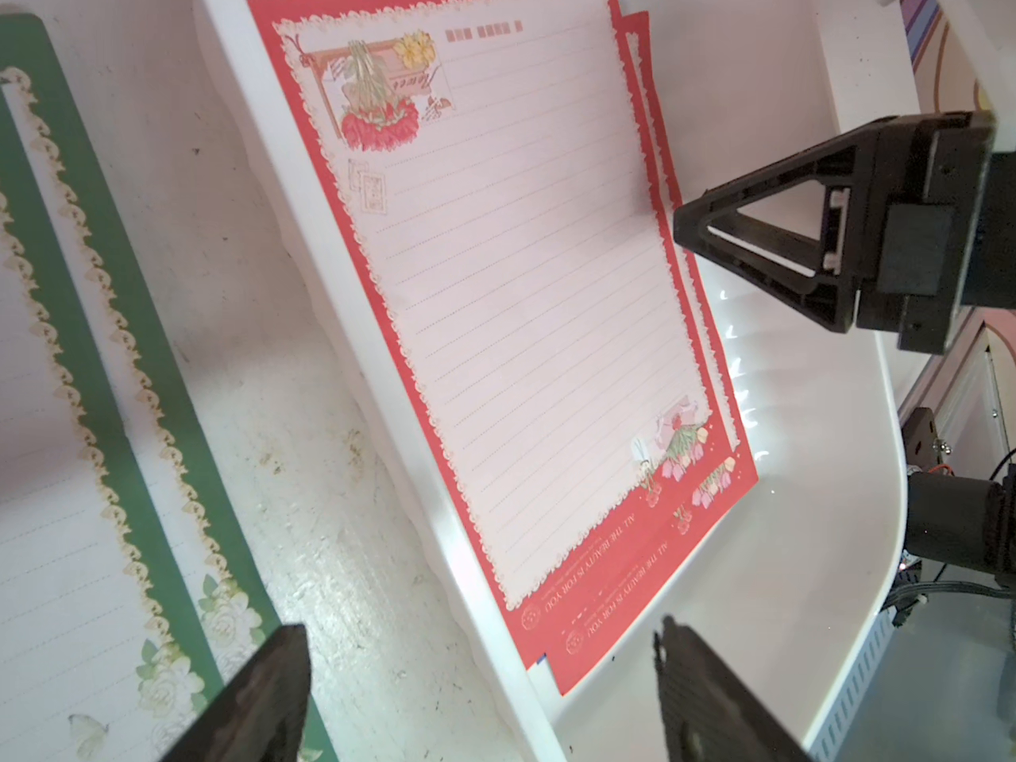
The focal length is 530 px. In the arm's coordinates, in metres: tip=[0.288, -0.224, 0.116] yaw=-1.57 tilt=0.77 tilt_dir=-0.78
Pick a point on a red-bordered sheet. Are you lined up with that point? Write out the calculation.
Red-bordered sheet: at (410, 71)
Spot straight below the gripper: (311, 530)
Offset right in the picture ~ 0.033 m
Offset up in the picture ~ 0.156 m
Picture right, in the arm's axes = (cos(yaw), sin(yaw)) = (cos(-1.57), sin(-1.57)) = (0.001, -1.000)
Picture up, in the arm's axes = (-sin(yaw), cos(yaw)) = (1.000, 0.001)
Move = offset right * picture right + offset up * picture up = 0.033 * (0.001, -1.000) + 0.156 * (1.000, 0.001) = (0.156, -0.033) m
Goal = tip + move = (0.288, -0.224) + (0.156, -0.033) = (0.444, -0.257) m
Distance to move = sqrt(0.156**2 + (-0.033)**2) = 0.159 m
Lined up (within 0.02 m)? 0.159 >= 0.02, so no
